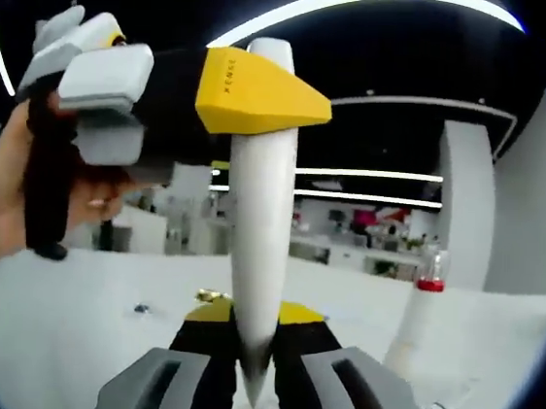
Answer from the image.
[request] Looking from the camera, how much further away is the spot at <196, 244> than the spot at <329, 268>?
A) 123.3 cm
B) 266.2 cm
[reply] B
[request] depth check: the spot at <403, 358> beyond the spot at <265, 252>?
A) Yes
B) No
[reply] A
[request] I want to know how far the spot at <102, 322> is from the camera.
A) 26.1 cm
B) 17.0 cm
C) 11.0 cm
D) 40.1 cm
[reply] B
